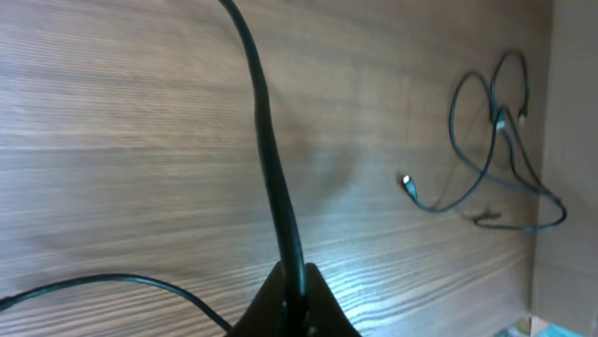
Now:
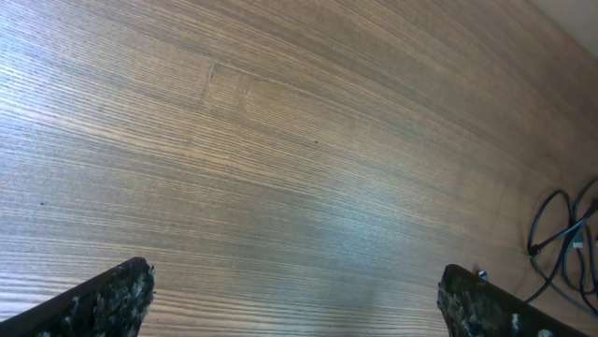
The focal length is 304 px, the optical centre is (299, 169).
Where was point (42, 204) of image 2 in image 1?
out of view
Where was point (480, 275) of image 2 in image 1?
[405, 183]
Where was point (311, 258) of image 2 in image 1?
[183, 221]
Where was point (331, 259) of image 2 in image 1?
[211, 215]
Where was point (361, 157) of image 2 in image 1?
[212, 83]
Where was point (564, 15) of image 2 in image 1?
out of view
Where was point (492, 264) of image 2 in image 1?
[415, 168]
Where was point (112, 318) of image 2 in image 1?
on the gripper
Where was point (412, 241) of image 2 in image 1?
[313, 168]
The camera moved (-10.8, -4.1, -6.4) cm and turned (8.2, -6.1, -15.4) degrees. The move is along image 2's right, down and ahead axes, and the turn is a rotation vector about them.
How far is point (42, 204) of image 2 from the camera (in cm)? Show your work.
Match in image 1: out of view, so can't triangulate
Estimated depth ≈ 24.3 cm
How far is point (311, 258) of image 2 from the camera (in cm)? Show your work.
Match in image 1: (183, 221)
Lens distortion: small
With the camera's turn undone = (183, 221) rotated by (-8.2, 6.1, 15.4) degrees = (201, 235)
Parallax in x = 201 − 311 = -110 px
Pixels from centre = 201 − 299 = -98 px
Depth = (focal length × move right − pixels from centre × move ahead) / parallax = (304 × (-10.8) − (-98) × (-6.4)) / (-110) = (-3283.2 − 627.2) / (-110) = -3910.4 / (-110) = 35.5 cm
